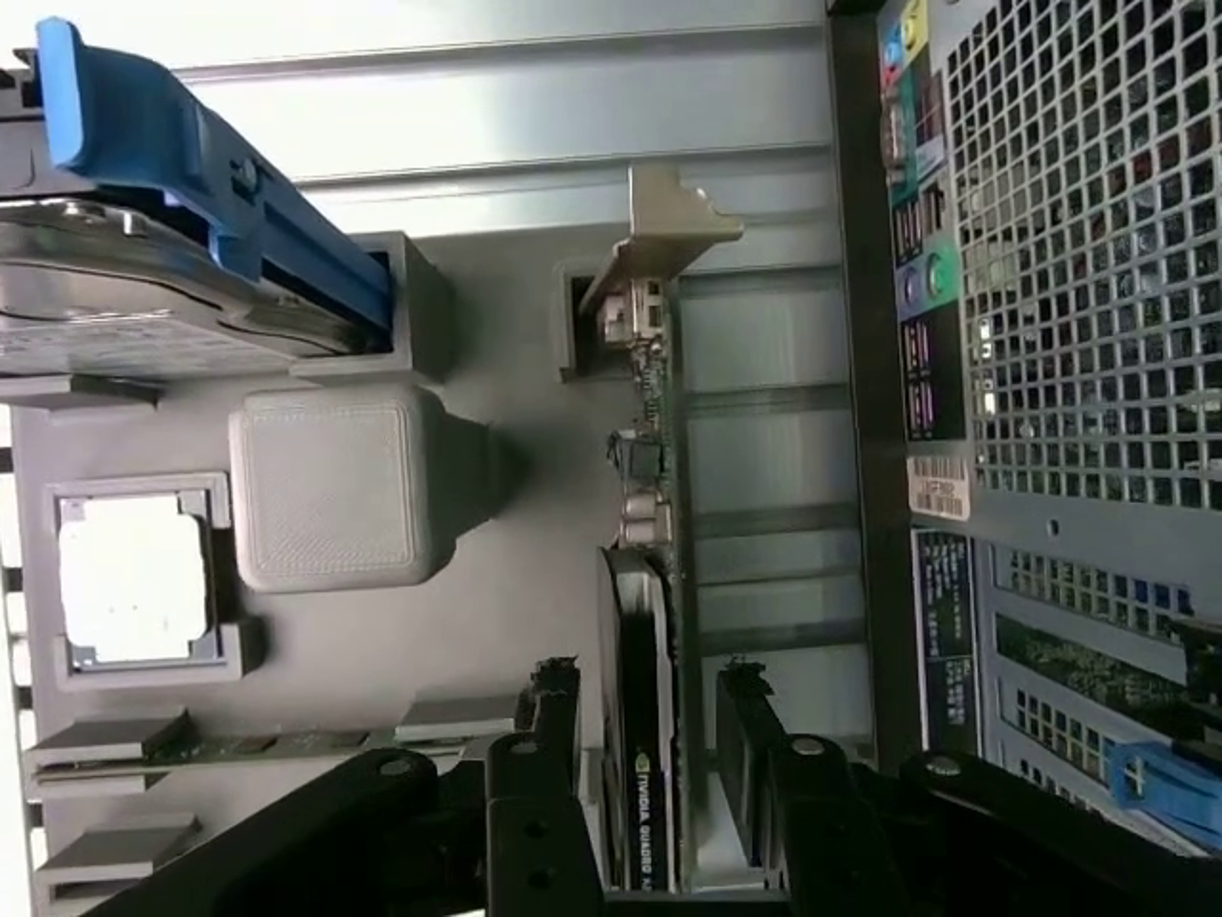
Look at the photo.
[request] Teleop here, how wide is the cpu near (136, 585) so I can set the jaws? A rough figure will do. Answer in a sentence.
[reply] The real width of the cpu near (136, 585) is roughly 4 centimetres.
[request] How far off is the grey holder tray near (478, 633) from whoever took this picture? A rough figure will do. Answer in a sentence.
[reply] In this image, the depth of the grey holder tray near (478, 633) is roughly 24 centimetres.
[request] The gpu near (640, 763) from the grey holder tray near (478, 633), distance? A rough figure will do. Answer in a sentence.
[reply] The direct distance between the gpu near (640, 763) and the grey holder tray near (478, 633) works out to 9 centimetres.
[request] how far away is the raised grey block near (335, 486) from the camera in this shot
A rough figure will do. Answer in a sentence.
[reply] The depth of the raised grey block near (335, 486) is 10 centimetres.
